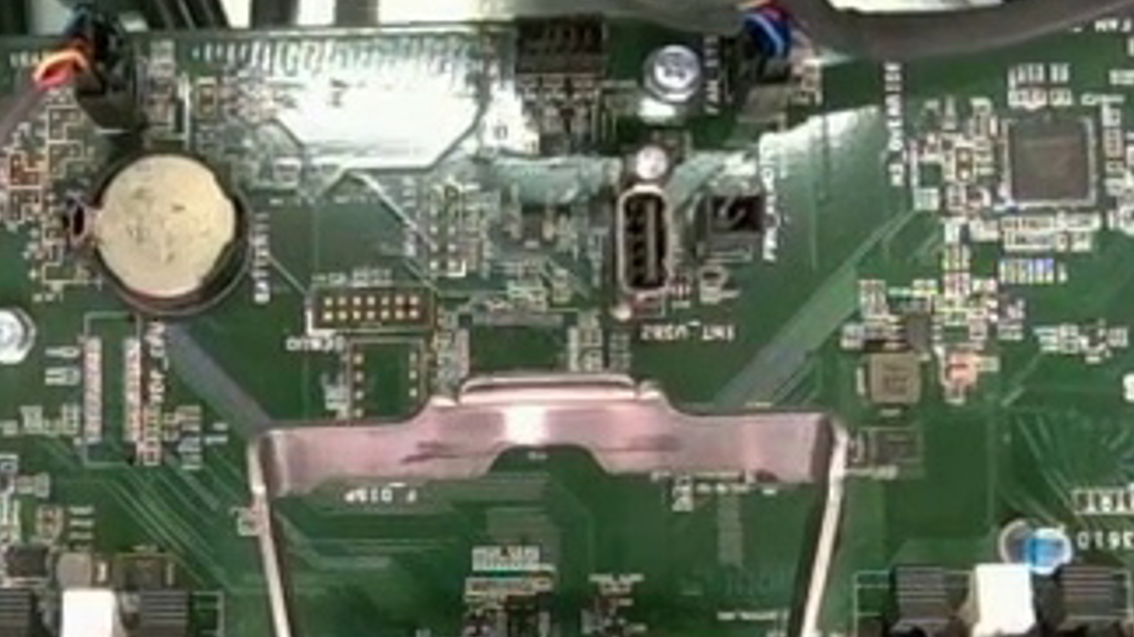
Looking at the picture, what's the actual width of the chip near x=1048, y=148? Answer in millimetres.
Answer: 12 millimetres
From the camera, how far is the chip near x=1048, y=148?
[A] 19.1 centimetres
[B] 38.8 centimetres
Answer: [A]
